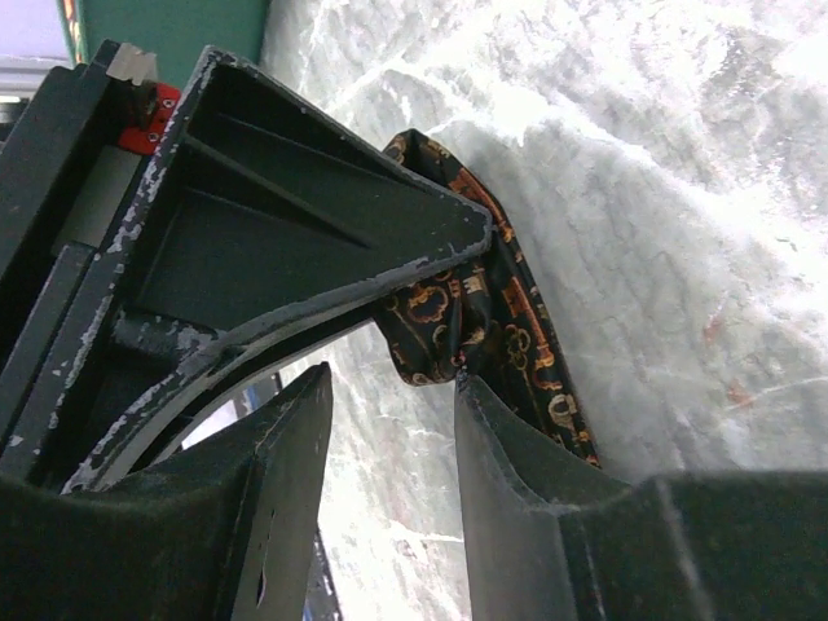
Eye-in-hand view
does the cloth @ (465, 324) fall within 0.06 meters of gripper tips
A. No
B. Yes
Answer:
B. Yes
